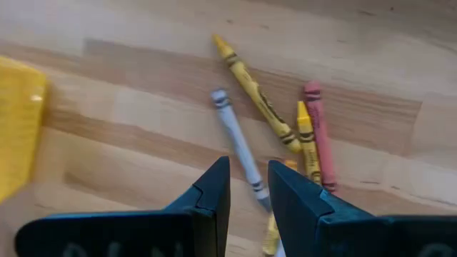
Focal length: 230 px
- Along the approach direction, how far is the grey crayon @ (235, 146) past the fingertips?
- ~5.0 centimetres.
